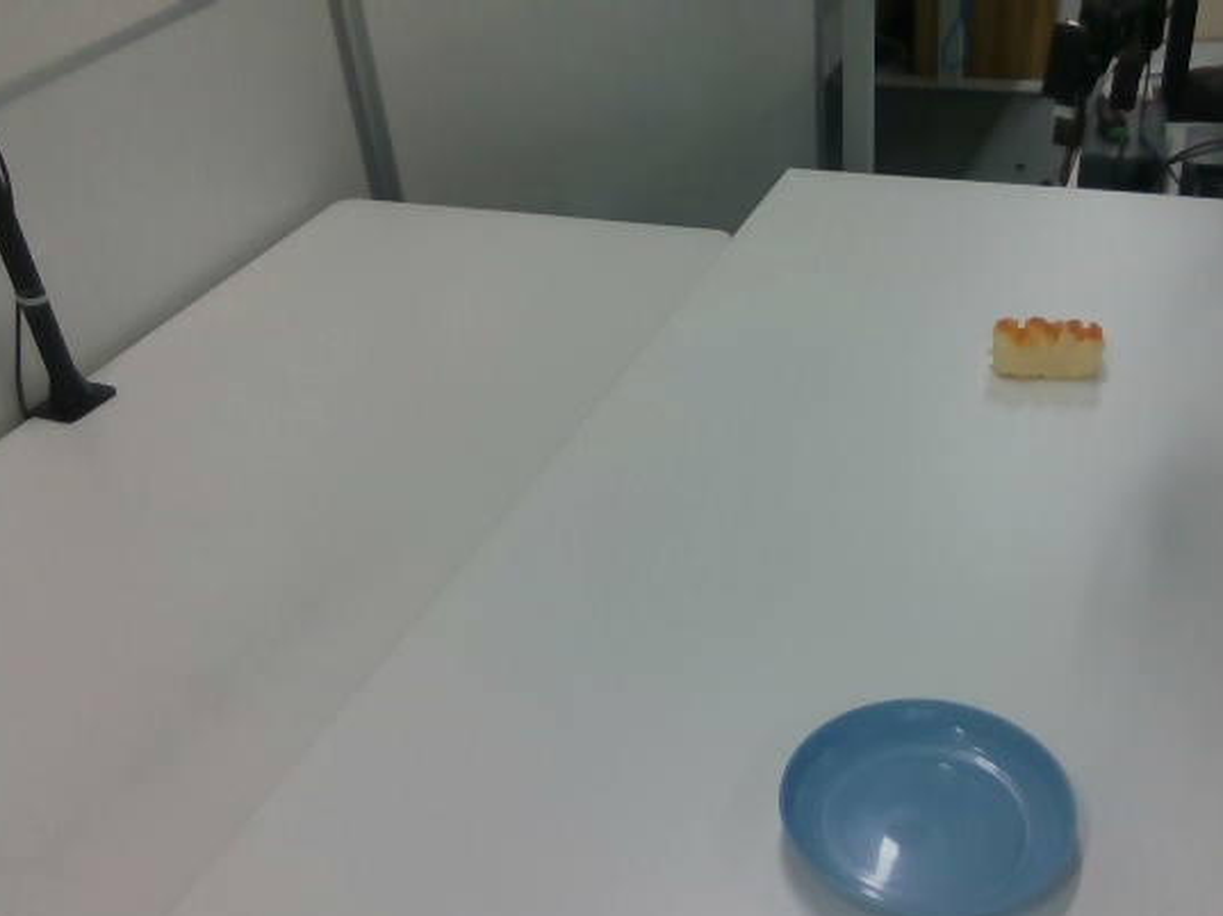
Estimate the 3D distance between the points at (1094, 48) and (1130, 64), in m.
0.087
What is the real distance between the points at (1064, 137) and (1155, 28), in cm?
12.9
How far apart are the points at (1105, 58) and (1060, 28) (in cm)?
5.0
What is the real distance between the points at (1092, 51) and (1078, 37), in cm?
4.6
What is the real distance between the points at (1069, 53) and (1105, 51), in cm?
4.0
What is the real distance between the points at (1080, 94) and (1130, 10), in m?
0.079
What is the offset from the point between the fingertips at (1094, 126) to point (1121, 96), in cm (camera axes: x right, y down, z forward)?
2.8, -3.0, 1.7
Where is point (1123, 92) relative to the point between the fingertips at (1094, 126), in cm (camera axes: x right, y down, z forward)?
2.9, -3.3, 1.4
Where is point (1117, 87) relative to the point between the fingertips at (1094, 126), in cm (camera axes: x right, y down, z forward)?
2.4, -3.8, 1.6
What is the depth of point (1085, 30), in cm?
105.7
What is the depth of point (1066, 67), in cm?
107.6
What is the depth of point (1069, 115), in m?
1.112
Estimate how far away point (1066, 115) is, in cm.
111.7
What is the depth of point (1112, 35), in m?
1.090
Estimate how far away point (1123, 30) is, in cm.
108.8
